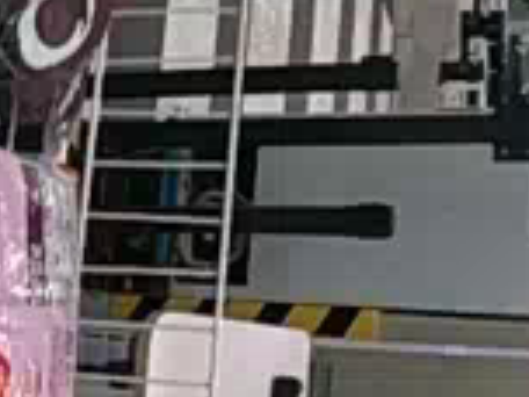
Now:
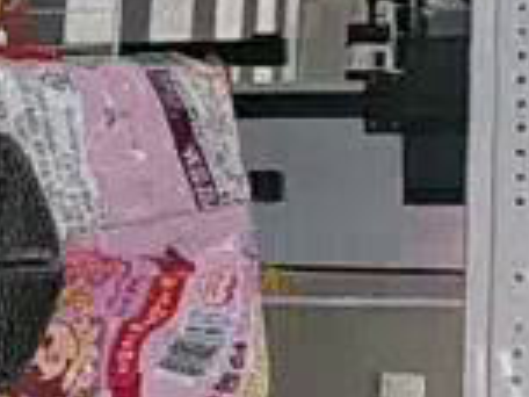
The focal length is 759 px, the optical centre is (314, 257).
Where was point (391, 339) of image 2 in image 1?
[511, 395]
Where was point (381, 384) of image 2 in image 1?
out of view
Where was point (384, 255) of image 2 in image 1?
[499, 300]
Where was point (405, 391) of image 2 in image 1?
out of view
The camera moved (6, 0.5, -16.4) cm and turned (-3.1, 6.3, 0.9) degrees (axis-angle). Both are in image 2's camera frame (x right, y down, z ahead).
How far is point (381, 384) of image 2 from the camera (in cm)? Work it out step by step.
Match in image 1: out of view, so can't triangulate
Depth: about 209.1 cm
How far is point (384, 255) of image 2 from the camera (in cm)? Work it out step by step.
Match in image 1: (499, 300)
Lens distortion: small
With the camera's turn undone = (499, 300) rotated by (3.1, -6.3, -0.9) degrees = (413, 256)
Disparity in x = 413 - 384 = 29 px
Pixels from centre = 413 - 314 = 99 px
Depth = (focal length * move right - pixels from centre * move ahead) / disparity = (759 * 6 - 99 * (-16.4)) / 29 = (4554 - (-1623.6)) / 29 = 6177.6 / 29 = 213.0 cm
